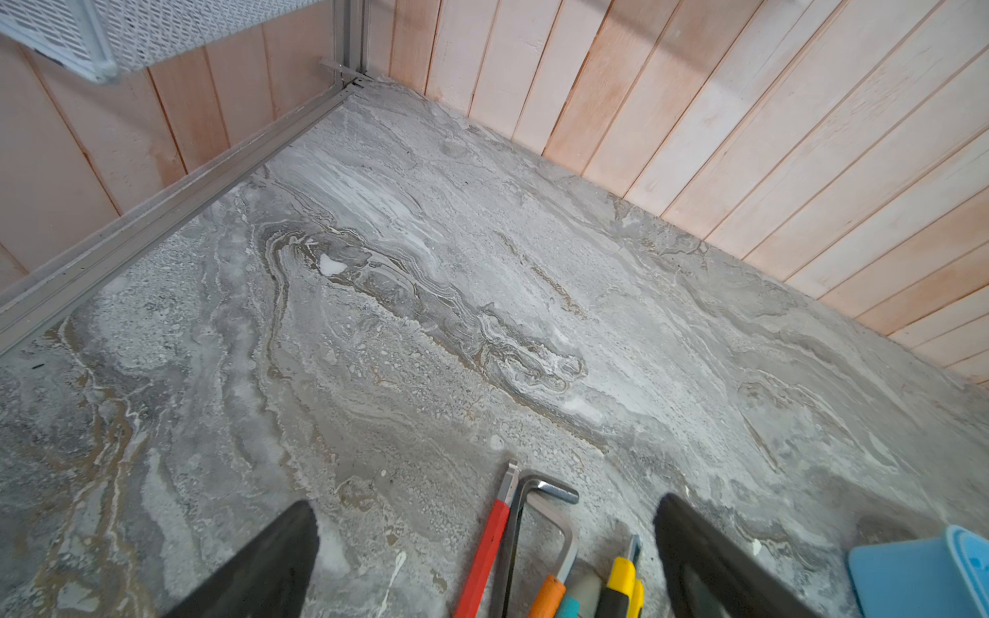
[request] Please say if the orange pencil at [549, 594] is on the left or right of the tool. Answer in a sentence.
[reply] To grasp the orange pencil at [549, 594], the jaws have to slide right.
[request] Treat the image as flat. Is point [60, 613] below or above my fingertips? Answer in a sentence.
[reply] Point [60, 613] appears below the fingertips in the image.
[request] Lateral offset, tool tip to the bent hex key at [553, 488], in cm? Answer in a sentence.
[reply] The left/right gap between the gripper fingers and the bent hex key at [553, 488] measures 4.8 cm right.
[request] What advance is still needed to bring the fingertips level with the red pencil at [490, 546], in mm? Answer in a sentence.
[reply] The forward distance from the fingertips along the approach axis to the red pencil at [490, 546] is 63 mm.
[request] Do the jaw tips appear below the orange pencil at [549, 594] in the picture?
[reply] No.
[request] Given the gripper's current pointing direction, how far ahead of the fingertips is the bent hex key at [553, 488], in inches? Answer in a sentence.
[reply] For the fingertips to be even with the bent hex key at [553, 488], the arm must advance 3.9 in.
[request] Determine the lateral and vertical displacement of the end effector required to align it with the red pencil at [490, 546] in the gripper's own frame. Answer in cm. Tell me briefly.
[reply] Move 0.4 cm right and 11.4 cm down.
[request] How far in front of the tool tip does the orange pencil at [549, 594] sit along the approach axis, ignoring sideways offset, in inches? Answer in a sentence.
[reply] The approach-axis offset between the TCP and the orange pencil at [549, 594] is 1.7 in.
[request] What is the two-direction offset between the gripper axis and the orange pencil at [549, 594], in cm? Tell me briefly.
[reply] Go 3.5 cm right and 11.9 cm down.
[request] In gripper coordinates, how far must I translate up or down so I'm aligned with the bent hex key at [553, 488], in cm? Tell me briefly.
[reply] It's 11.3 cm down in the gripper's frame.
